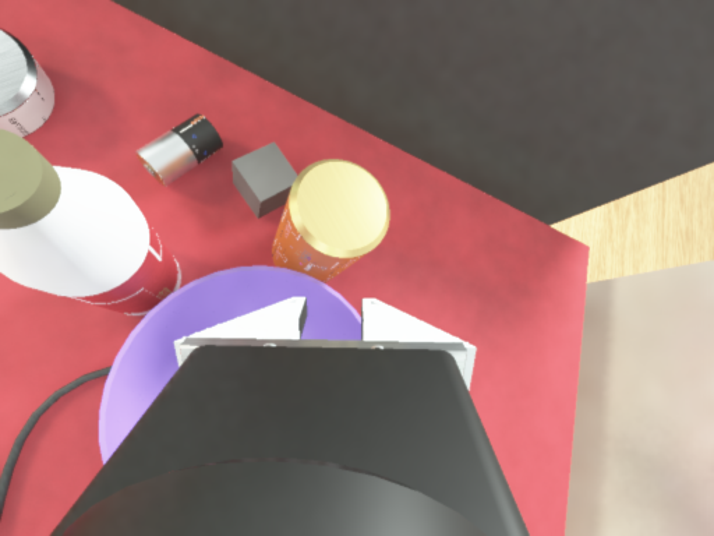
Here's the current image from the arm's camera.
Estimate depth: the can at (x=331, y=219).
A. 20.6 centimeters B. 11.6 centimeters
A
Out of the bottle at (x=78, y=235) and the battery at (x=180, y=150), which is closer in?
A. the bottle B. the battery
A
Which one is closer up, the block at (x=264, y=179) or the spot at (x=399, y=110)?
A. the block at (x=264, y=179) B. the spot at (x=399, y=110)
A
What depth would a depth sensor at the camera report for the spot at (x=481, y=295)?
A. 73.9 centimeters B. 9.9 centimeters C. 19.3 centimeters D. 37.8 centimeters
D
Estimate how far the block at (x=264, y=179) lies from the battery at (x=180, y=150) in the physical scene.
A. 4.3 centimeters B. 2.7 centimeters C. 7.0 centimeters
C
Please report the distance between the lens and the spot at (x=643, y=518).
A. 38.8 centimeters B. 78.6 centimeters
A
